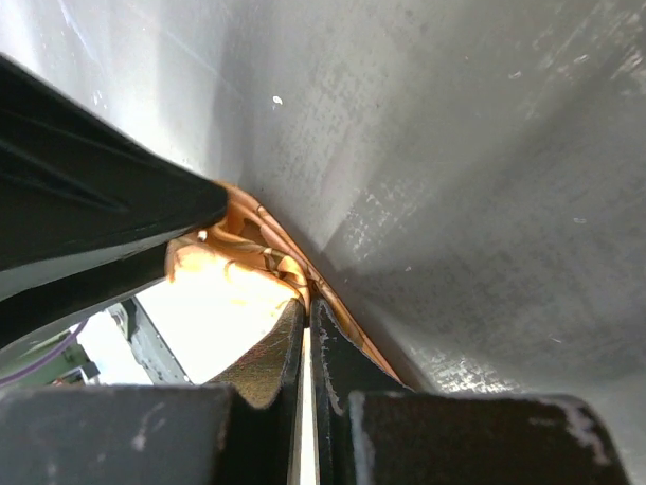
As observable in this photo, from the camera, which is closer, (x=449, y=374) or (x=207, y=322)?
(x=449, y=374)

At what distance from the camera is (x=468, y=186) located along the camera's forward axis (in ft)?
0.300

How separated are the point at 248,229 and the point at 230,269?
0.064 feet

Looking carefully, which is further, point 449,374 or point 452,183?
point 449,374

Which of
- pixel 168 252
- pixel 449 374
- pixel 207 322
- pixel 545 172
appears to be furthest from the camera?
pixel 207 322

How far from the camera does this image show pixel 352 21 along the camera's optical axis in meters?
0.096

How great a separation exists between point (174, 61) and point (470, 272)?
13.4 cm

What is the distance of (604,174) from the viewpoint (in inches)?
2.83

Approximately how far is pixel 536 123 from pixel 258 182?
9.7cm

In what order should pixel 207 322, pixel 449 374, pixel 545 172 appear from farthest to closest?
pixel 207 322
pixel 449 374
pixel 545 172

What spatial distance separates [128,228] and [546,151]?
10.6cm

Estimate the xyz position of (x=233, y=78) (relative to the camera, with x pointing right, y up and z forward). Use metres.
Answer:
(-0.029, 0.054, 0.137)

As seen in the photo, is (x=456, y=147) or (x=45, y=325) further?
(x=45, y=325)

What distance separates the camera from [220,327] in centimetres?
23.7

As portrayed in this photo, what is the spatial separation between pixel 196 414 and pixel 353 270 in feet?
0.333

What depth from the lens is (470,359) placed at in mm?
111

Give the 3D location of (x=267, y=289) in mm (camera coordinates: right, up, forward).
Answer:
(-19, -16, 143)

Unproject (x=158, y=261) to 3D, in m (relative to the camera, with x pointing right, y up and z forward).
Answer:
(-0.062, -0.007, 0.154)

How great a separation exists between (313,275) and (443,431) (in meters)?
0.112

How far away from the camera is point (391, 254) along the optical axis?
11.7 cm

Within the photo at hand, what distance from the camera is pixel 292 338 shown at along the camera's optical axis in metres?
0.104

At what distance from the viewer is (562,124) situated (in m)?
0.074

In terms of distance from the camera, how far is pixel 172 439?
0.031 metres
